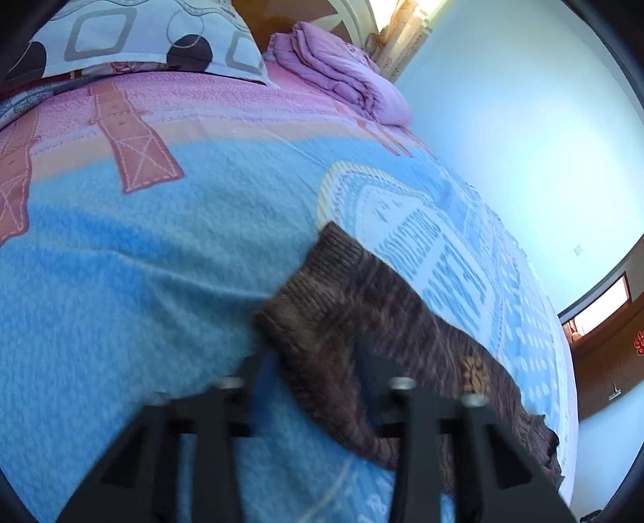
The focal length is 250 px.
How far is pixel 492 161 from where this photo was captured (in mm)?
1440

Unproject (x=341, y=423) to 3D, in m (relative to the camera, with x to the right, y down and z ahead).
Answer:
(0.013, 0.073, 0.104)

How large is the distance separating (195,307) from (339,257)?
0.09 meters

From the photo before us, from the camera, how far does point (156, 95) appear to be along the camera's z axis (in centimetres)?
18.2

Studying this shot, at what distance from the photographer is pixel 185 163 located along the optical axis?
0.15 m

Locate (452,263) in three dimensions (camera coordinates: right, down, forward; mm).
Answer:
(180, -14, 286)

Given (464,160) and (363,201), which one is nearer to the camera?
(363,201)

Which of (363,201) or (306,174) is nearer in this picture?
(306,174)

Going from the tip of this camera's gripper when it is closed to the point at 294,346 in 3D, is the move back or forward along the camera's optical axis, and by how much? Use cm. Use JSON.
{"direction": "back", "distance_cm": 2.0}

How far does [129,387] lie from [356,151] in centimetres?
38.0

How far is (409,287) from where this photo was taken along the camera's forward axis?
0.570ft

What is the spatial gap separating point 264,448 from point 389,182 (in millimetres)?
348

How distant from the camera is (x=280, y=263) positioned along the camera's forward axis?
145mm

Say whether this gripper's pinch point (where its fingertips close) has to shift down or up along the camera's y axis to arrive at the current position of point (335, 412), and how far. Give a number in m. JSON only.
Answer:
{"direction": "down", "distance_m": 0.032}

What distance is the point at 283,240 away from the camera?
15.7 cm

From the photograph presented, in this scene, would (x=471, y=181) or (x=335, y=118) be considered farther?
(x=471, y=181)

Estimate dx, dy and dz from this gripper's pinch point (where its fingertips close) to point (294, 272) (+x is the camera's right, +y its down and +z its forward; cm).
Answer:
(-1.1, -3.6, 1.4)

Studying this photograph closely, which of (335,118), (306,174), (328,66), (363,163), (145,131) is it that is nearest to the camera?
(145,131)

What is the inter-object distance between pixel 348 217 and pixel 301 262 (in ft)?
0.29

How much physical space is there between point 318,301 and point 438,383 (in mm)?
109

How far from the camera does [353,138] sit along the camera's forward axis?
1.192ft

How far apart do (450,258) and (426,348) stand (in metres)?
0.18

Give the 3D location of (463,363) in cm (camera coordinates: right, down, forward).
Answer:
(13.0, 7.9, 17.7)

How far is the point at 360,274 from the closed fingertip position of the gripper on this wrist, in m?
0.06

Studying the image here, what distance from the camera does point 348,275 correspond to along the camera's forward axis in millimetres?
158

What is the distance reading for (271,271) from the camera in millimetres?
138

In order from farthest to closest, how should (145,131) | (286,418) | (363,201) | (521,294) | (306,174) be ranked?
(521,294)
(363,201)
(306,174)
(145,131)
(286,418)
